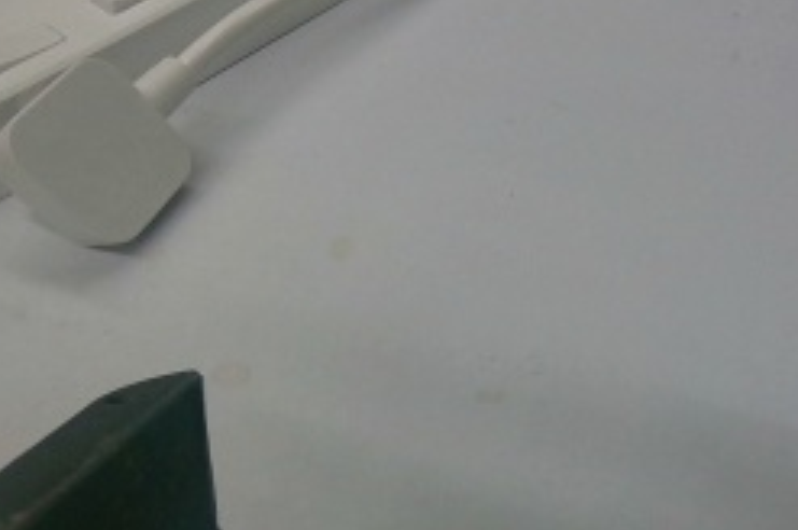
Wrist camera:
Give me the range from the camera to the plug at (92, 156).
approximately 16.7 cm
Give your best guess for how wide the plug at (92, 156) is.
approximately 3.8 cm
